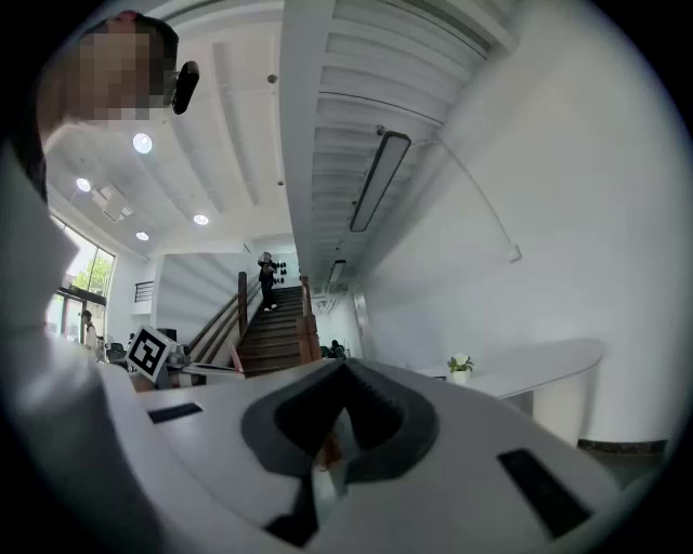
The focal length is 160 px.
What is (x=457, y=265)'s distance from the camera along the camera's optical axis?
1.277 m

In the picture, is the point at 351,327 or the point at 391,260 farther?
the point at 351,327

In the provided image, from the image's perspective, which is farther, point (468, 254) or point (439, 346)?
point (439, 346)

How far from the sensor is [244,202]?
4.040 meters

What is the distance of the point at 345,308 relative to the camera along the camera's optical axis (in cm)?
484.3

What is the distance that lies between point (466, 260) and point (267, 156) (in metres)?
4.337

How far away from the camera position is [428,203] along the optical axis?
1.503 metres

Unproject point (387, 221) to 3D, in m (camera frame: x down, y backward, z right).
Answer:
(-0.862, -2.357, 0.579)

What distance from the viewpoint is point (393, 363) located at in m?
2.553

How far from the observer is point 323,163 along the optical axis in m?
1.385

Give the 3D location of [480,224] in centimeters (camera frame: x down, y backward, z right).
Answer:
(-40.8, -100.8, 99.5)

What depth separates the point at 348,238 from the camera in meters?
2.770

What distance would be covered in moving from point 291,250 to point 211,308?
15.233 feet

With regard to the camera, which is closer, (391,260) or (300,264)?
(391,260)

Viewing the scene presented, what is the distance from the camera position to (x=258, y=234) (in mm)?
5301

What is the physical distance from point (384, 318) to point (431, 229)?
1.731 meters

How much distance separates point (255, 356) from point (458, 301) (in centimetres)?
281.4

